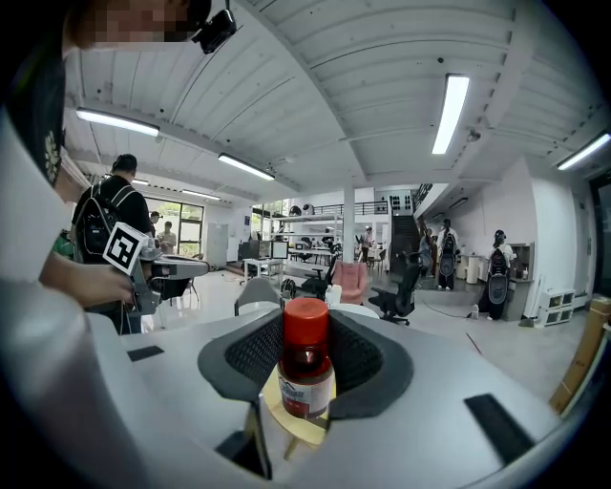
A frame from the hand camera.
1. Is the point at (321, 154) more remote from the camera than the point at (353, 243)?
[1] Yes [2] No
[2]
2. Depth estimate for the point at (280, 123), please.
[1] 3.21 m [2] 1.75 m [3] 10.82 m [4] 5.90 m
[2]
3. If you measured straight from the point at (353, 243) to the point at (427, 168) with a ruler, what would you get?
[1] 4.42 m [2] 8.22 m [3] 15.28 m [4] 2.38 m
[4]
